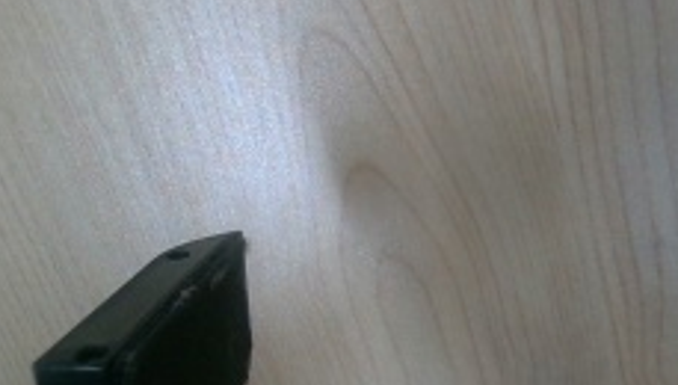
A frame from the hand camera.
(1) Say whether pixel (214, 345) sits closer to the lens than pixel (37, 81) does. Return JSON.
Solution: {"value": true}
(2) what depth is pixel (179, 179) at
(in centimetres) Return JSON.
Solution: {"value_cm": 14.9}
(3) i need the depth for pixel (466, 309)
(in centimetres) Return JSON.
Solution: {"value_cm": 14.6}
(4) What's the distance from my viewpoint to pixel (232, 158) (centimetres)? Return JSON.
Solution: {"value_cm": 14.6}
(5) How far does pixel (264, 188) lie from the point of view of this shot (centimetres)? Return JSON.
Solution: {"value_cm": 14.7}
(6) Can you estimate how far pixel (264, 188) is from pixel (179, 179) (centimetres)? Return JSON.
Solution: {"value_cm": 1.9}
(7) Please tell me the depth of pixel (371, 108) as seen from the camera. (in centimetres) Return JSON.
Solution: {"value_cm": 14.0}
